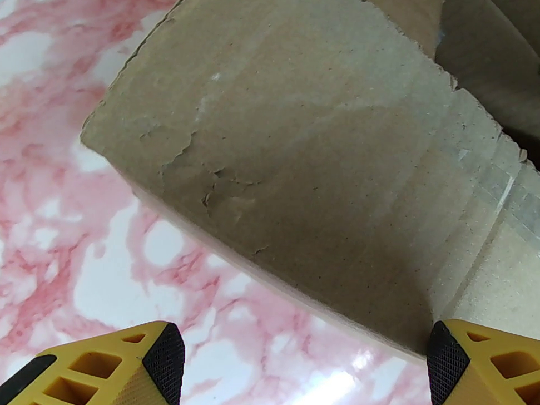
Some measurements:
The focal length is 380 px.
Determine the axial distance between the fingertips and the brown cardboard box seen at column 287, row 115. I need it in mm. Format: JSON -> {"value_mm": 14}
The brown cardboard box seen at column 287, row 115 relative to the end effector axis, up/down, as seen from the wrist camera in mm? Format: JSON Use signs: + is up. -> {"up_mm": 54}
